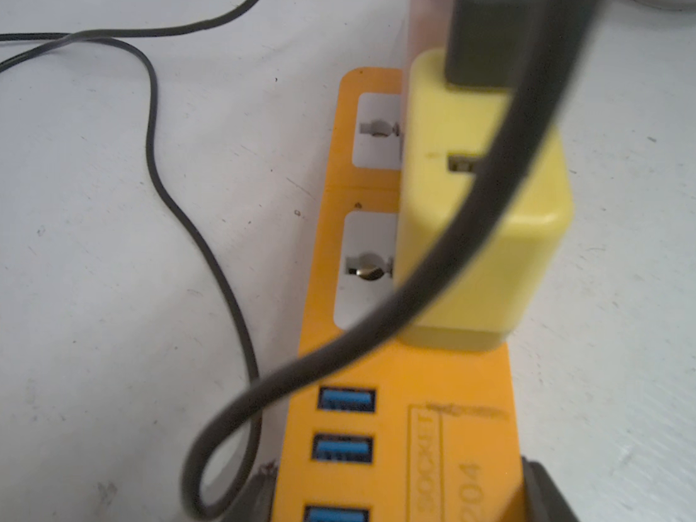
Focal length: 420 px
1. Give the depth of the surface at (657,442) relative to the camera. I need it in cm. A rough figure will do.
13 cm
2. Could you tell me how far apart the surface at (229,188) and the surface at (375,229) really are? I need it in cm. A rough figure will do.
7 cm
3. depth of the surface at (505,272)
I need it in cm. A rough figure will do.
8 cm
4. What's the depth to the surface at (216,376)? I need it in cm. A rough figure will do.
13 cm
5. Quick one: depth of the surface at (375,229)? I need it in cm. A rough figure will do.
12 cm
